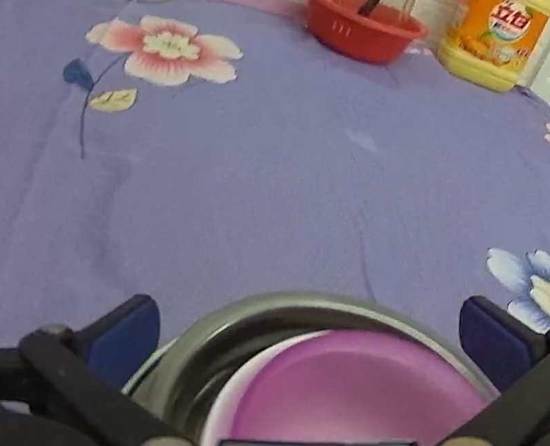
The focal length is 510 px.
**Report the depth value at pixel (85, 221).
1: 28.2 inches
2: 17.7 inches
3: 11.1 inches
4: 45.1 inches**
3

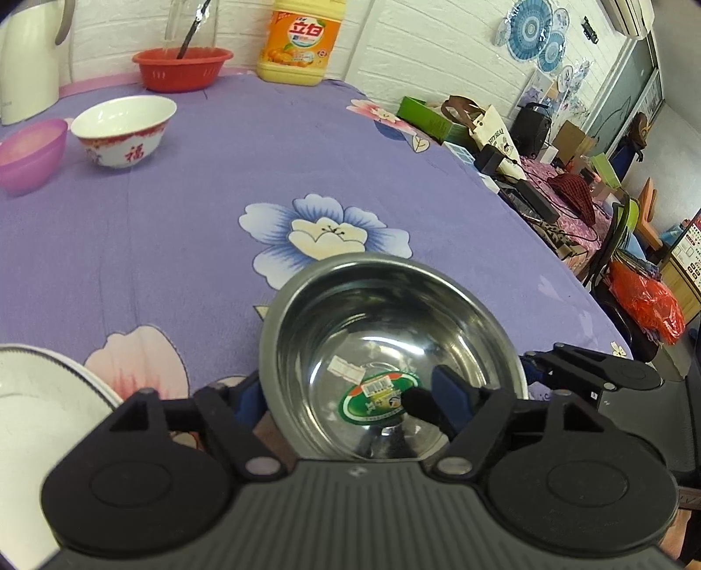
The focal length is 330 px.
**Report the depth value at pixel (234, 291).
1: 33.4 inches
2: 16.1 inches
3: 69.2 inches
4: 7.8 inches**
4

